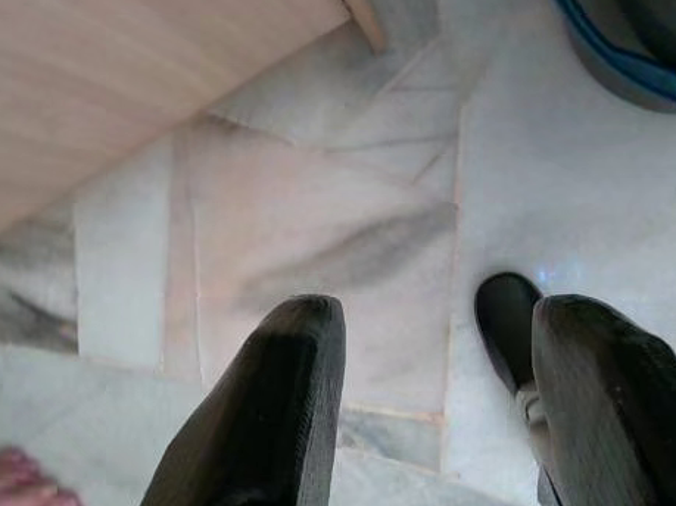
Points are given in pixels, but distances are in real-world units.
Report the point-to-point distance between the spot at (547, 239) and the spot at (299, 211). No need to be exact.
Around 256 millimetres

For this image, determine the depth of the spot at (136, 180). No need to be exact.
Around 682 millimetres

please estimate depth for the spot at (50, 34)
No need to be exact.
Around 399 millimetres

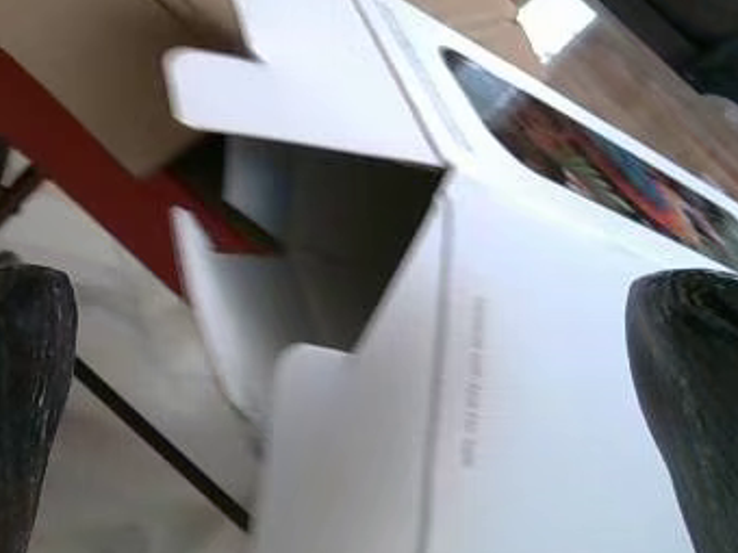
Report the point-to-point distance between the spot at (42, 68) and the spot at (643, 222). No need to be exact.
Around 121 millimetres

For this image, determine the depth of the spot at (643, 222). No need to be exact.
Around 184 millimetres

please estimate depth for the spot at (259, 63)
No need to be exact.
Around 122 millimetres

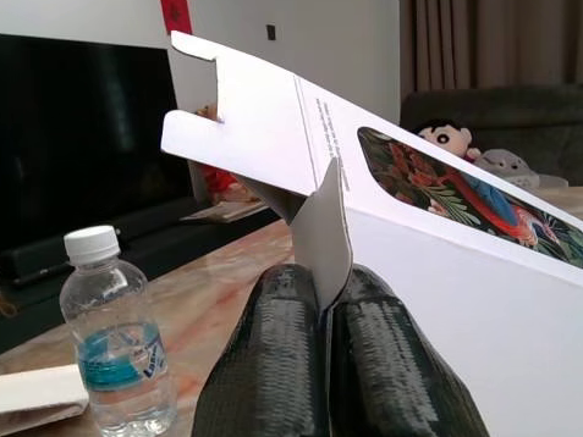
Report the point-to-point distance between the spot at (70, 403) and the spot at (115, 391). No need to be exact.
Around 52 millimetres

For this image, determine the depth of the spot at (302, 332). No need to be exact.
Around 67 millimetres

please estimate depth for the spot at (432, 176)
No need to be exact.
Around 183 millimetres

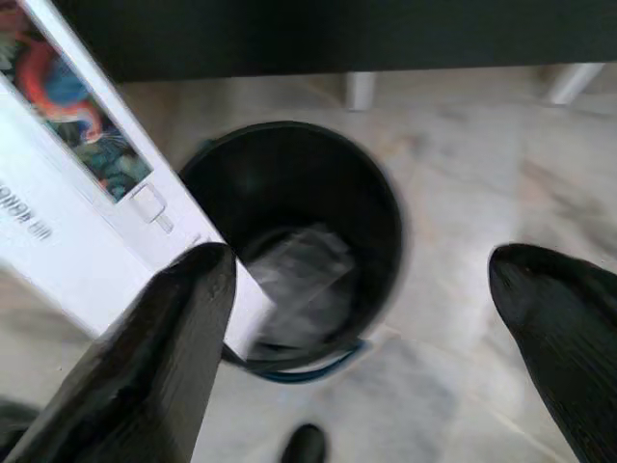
Report the point-to-point distance between the spot at (65, 263) and the spot at (155, 188). No need to be exact.
Around 73 millimetres

For this image, determine the depth of the spot at (229, 439). No need to be exact.
Around 610 millimetres

please estimate depth for the spot at (65, 263)
No need to be exact.
Around 230 millimetres

